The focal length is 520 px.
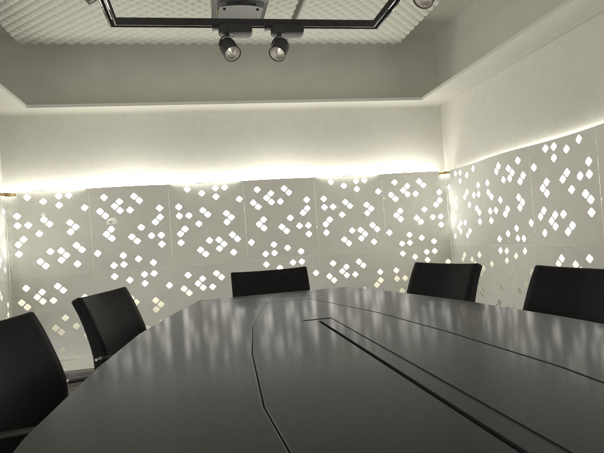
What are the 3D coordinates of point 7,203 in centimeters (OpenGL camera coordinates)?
(-221, 18, -393)

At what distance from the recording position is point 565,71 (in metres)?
3.16

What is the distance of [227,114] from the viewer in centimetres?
441

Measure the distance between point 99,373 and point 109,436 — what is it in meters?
0.41

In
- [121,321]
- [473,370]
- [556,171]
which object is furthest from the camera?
[556,171]

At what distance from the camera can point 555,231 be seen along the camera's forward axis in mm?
3215

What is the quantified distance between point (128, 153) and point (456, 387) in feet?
12.7

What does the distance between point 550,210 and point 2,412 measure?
3084 millimetres

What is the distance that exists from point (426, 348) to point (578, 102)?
2.56 m

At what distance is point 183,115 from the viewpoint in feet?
14.2

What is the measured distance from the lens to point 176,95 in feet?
14.2

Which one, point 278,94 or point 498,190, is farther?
point 278,94

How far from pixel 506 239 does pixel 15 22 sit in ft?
12.2

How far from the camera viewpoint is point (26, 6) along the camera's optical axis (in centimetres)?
332

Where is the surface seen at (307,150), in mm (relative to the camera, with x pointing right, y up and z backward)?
(43, 656, -4530)

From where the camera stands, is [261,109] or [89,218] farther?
[261,109]

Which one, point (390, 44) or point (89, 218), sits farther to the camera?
point (390, 44)

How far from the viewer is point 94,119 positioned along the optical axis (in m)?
4.20

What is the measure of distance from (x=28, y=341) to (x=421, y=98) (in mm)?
3816

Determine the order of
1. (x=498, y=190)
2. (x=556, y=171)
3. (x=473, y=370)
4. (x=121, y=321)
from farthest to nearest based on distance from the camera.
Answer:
(x=498, y=190) → (x=556, y=171) → (x=121, y=321) → (x=473, y=370)

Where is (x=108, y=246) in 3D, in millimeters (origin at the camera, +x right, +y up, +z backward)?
(-1501, -154, -4065)

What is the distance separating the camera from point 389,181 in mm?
4507

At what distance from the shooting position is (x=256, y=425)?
73 cm
